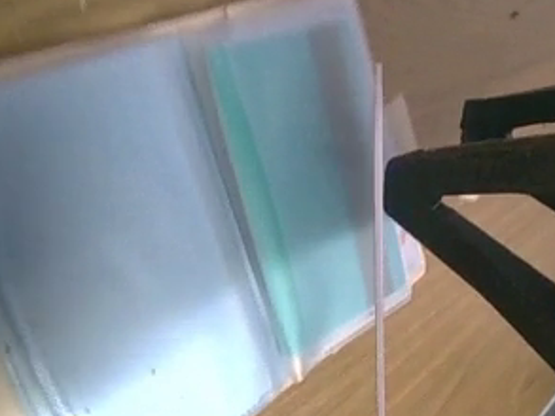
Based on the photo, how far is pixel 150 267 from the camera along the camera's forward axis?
0.580 feet

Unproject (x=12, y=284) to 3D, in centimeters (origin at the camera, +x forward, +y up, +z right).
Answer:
(15.4, -1.5, -5.2)

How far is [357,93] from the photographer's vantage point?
0.735 ft

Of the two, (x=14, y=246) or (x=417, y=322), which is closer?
(x=14, y=246)

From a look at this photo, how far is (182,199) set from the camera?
0.603 feet

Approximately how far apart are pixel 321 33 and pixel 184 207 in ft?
0.223

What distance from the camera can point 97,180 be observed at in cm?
16.9

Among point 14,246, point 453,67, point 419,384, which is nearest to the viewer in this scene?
point 14,246

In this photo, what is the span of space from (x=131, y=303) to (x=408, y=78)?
142mm

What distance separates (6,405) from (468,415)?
19.1 cm

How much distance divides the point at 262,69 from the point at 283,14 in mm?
19

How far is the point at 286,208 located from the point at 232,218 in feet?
0.062

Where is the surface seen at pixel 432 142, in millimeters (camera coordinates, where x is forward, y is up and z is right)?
(279, 25, 59)

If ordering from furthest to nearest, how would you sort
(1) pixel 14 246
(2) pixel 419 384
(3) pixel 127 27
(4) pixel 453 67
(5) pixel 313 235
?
(4) pixel 453 67, (2) pixel 419 384, (5) pixel 313 235, (3) pixel 127 27, (1) pixel 14 246

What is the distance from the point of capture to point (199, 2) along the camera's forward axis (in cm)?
20.0

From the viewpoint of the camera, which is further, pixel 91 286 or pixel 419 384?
pixel 419 384

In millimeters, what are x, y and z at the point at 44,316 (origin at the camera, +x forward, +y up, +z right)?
(159, -23, -47)

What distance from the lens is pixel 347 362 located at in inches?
9.29

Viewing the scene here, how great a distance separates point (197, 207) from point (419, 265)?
98mm

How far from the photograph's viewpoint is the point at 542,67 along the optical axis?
35.3cm

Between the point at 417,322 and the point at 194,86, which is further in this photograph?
the point at 417,322

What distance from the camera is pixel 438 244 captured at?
0.174 m

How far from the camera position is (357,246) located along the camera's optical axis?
22.4 centimetres
